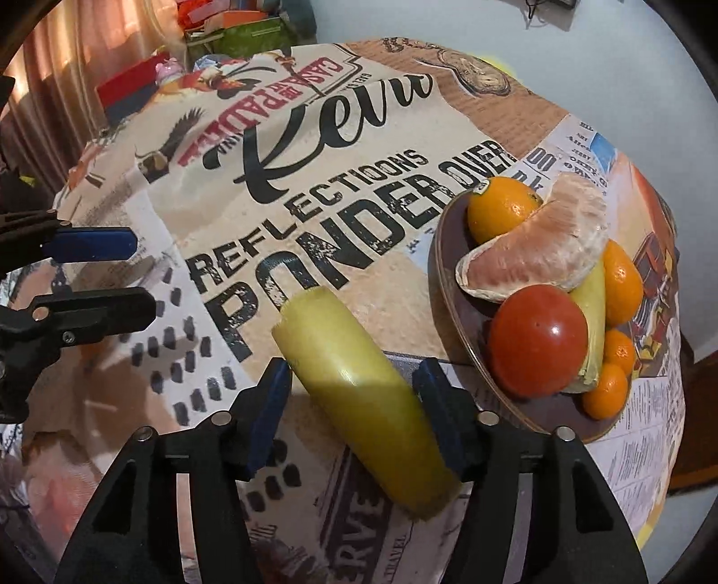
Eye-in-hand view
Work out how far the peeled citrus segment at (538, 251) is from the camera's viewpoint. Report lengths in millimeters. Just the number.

111

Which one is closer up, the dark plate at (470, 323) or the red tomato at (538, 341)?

red tomato

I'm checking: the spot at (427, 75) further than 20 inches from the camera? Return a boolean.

False

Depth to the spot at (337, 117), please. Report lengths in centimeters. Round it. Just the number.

21

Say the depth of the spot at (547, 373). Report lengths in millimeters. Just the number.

86

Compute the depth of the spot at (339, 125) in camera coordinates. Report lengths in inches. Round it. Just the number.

9

